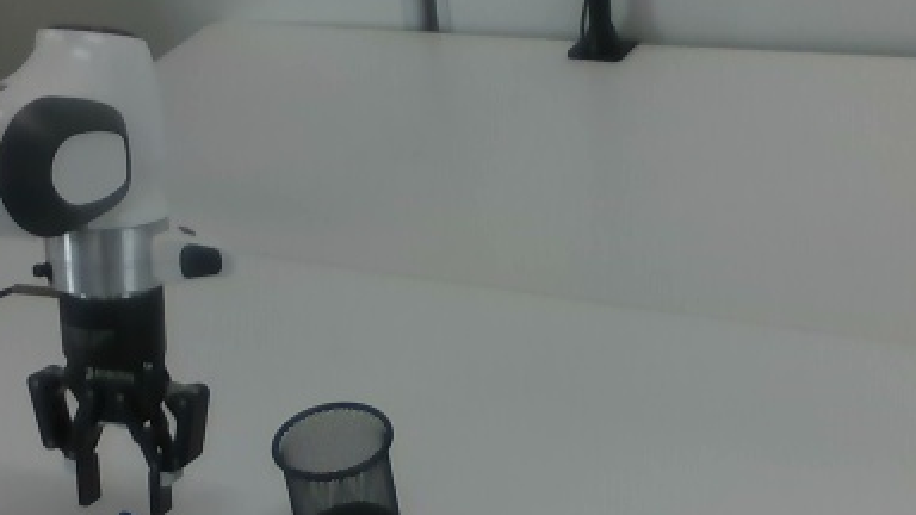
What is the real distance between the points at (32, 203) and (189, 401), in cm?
20.2
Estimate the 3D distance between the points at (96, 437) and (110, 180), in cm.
23.9
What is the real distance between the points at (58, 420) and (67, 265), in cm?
15.9
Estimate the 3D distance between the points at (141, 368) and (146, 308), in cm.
4.6
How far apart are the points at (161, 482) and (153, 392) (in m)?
0.073
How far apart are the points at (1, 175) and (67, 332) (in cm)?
17.1
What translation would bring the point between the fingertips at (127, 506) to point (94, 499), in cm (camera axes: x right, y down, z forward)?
-2.7, -0.4, 1.0
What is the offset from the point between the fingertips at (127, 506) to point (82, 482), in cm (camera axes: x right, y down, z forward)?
-3.3, -1.9, -0.5
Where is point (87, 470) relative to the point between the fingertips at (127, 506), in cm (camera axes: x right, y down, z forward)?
-3.0, -2.7, -0.3
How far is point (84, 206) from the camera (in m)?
0.927
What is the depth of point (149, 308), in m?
1.032
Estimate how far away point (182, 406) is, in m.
1.038
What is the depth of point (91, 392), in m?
1.055
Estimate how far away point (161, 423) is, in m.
1.076
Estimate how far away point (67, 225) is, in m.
0.936
